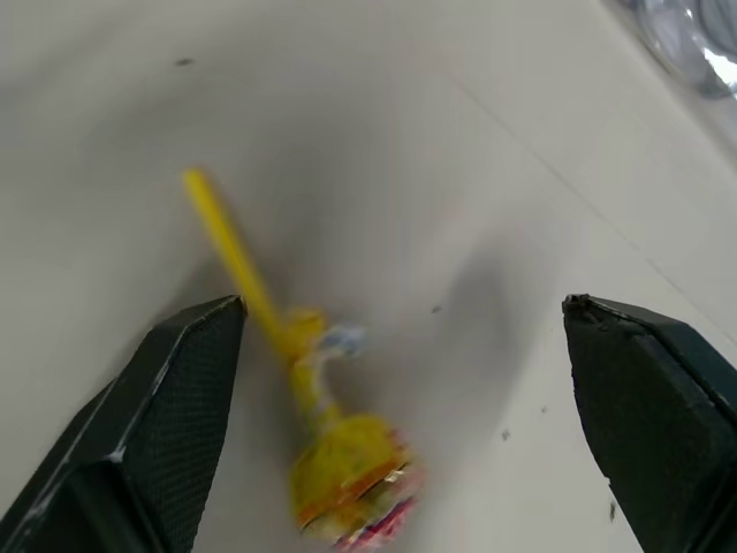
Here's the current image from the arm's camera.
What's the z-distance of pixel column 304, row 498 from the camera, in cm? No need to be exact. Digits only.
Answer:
9
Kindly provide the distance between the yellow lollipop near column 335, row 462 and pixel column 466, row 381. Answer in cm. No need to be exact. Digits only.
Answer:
4
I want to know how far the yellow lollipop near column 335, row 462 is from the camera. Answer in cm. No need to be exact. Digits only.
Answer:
9
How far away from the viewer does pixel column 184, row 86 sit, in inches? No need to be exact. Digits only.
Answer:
4
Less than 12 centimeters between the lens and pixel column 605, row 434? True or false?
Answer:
True
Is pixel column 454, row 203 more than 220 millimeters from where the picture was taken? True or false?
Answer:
False
